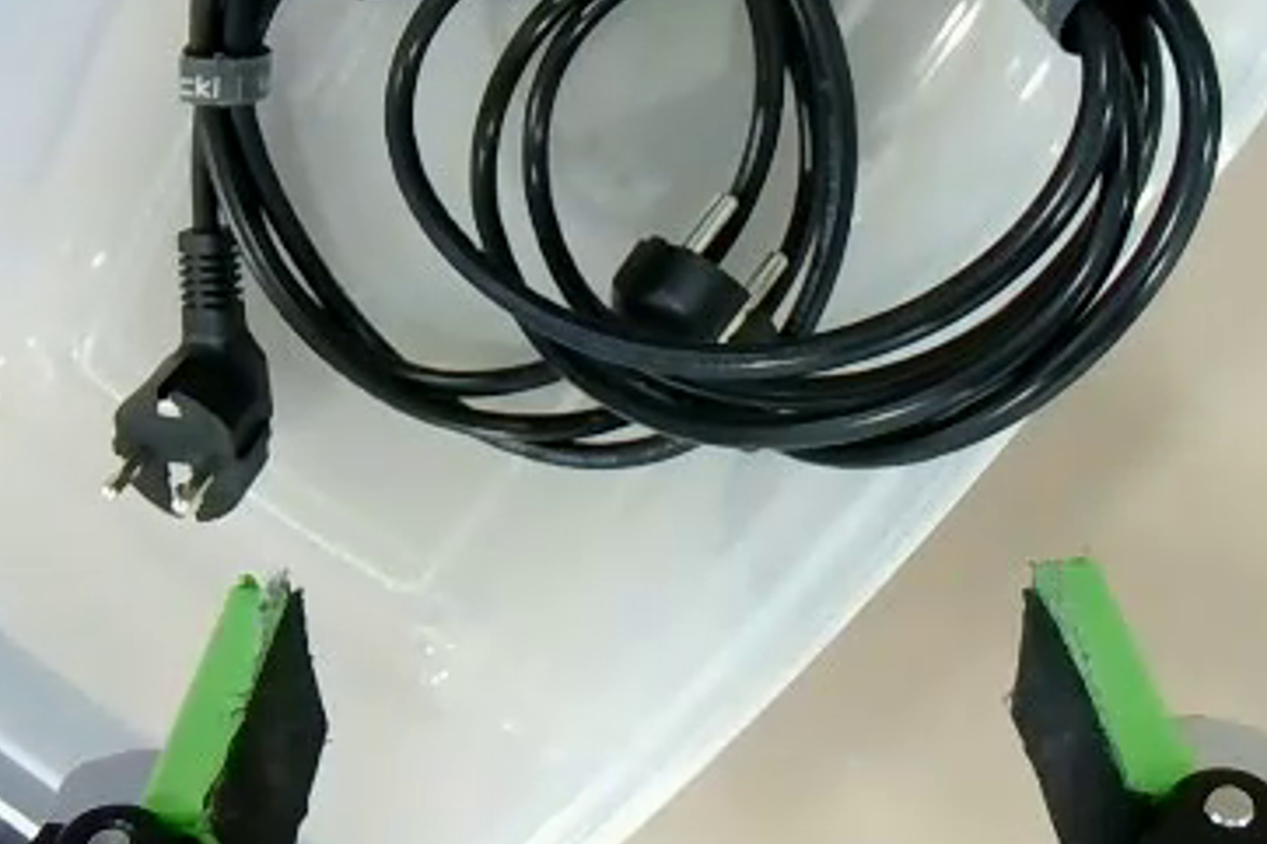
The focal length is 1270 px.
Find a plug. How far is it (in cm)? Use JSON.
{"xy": [194, 425], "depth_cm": 27.7}
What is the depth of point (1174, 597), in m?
0.328
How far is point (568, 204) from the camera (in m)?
0.296
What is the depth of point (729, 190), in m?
0.286
